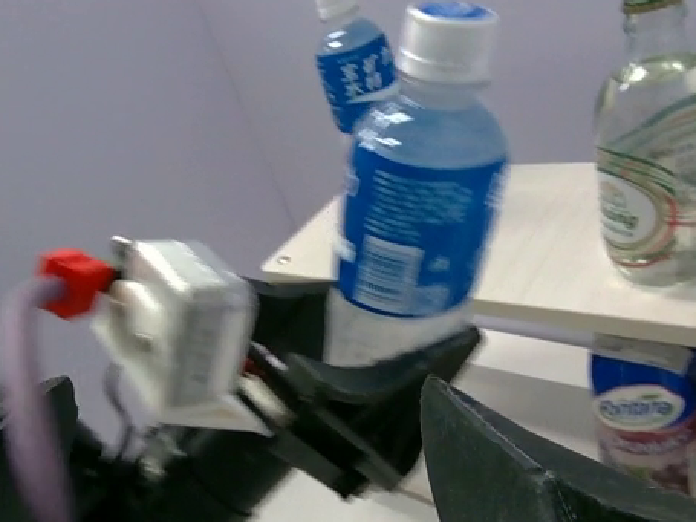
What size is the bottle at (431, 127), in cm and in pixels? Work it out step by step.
Real span ≈ 13.8 cm
Endpoints: (401, 353), (448, 3)
Span in pixels = √((448 - 401)² + (353 - 3)²) = 353 px
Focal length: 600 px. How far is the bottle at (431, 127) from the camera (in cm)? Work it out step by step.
Distance = focal length · real span / span in pixels = 600 · 13.8 / 353 = 23.5 cm
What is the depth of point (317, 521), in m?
0.763
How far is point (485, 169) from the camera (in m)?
0.221
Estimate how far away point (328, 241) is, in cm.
59.1
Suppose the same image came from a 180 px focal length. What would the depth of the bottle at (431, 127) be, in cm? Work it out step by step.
Distance = focal length · real span / span in pixels = 180 · 13.8 / 353 = 7.0 cm
